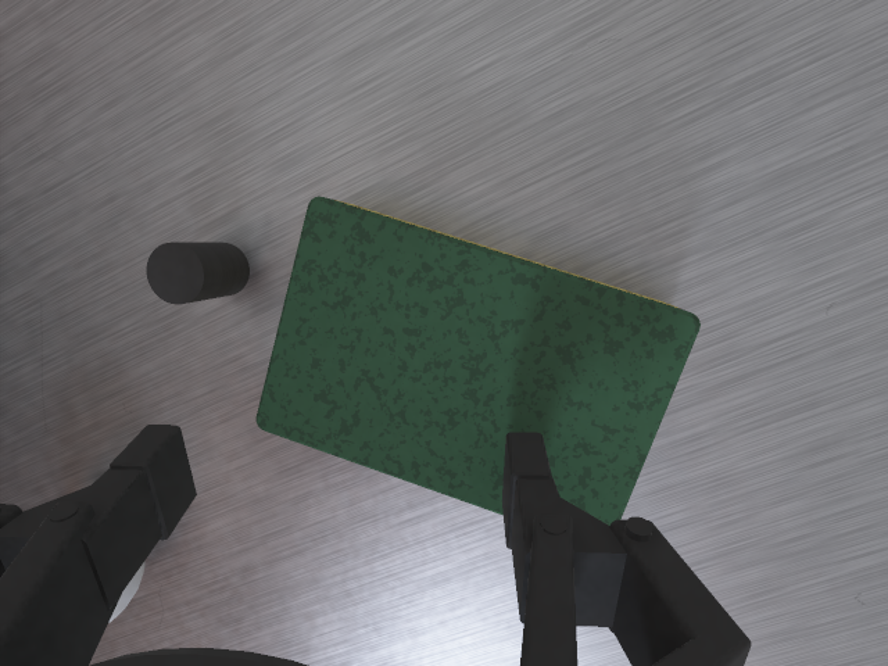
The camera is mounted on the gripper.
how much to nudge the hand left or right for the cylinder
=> Looks like 4.2 cm to the left.
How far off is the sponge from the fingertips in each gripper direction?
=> Estimate: 2.9 cm to the right, 2.1 cm up and 1.5 cm forward.
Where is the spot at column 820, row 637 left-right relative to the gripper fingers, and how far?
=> Roughly 13.7 cm to the right.
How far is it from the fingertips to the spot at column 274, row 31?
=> Distance is 12.2 cm.
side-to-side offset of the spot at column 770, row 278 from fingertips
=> Roughly 11.1 cm to the right.
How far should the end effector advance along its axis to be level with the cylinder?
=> Estimated 2.8 cm.
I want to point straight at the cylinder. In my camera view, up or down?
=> Nudge it up.
